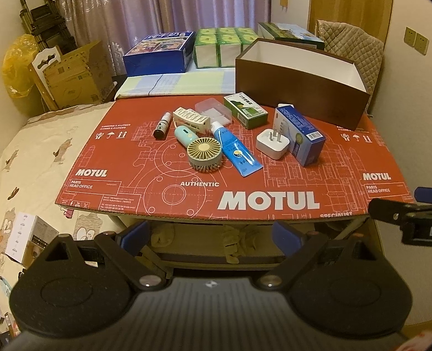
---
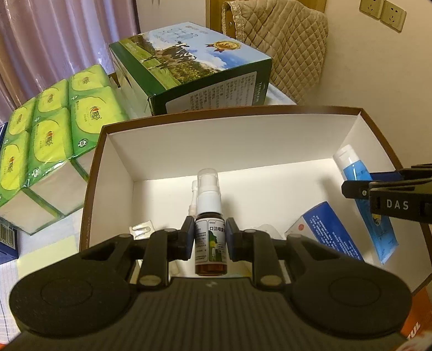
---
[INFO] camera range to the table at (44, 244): 22.5cm
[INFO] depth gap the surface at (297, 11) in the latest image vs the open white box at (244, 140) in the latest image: 16.7cm
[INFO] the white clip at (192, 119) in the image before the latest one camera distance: 41.5cm
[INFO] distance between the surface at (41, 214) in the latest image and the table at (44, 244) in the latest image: 5.2cm
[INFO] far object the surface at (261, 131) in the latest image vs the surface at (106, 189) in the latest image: the surface at (261, 131) in the latest image
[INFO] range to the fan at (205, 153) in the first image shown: 36.1cm
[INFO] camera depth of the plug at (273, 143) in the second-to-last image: 38.2cm
